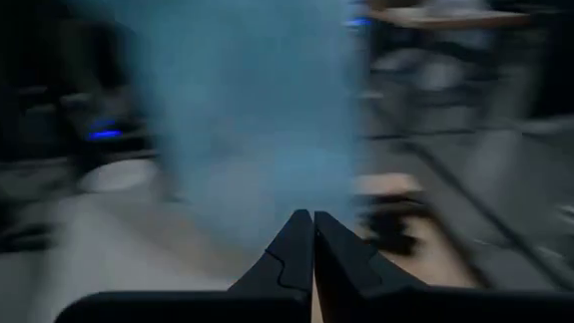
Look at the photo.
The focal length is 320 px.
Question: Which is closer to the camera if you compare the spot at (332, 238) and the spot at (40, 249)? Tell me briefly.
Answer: The spot at (332, 238), it seems.

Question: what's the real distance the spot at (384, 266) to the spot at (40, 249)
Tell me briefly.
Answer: Close to 94.0 cm.

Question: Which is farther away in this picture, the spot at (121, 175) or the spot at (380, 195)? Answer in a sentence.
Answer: That would be the spot at (380, 195).

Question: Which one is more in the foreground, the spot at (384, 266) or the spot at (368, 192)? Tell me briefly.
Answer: the spot at (384, 266)

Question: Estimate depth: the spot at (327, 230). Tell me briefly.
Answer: Estimated at 8.4 cm.

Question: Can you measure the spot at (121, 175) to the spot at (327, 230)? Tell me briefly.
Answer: Looks like 57.8 cm.

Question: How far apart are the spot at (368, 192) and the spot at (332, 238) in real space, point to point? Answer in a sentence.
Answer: It's about 67.2 cm.

